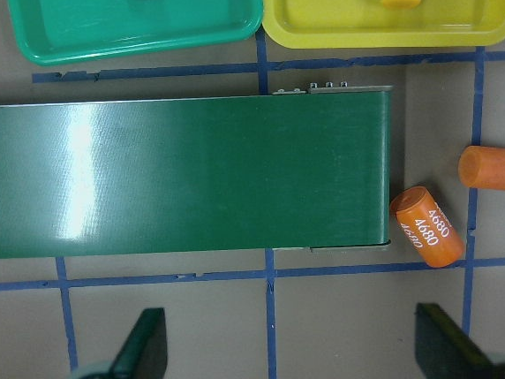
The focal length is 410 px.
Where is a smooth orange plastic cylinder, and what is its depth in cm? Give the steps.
Location: (424, 222)
Edge pixels: (402, 192), (451, 262)
Apparent size = √((451 - 402)² + (262 - 192)²) = 85 px
Actual size ≈ 9.0 cm
Depth = focal length · actual size / apparent size = 410 · 9.0 / 85 = 43.4 cm
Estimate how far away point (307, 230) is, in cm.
39.9
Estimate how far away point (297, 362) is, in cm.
50.8
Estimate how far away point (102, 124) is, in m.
0.382
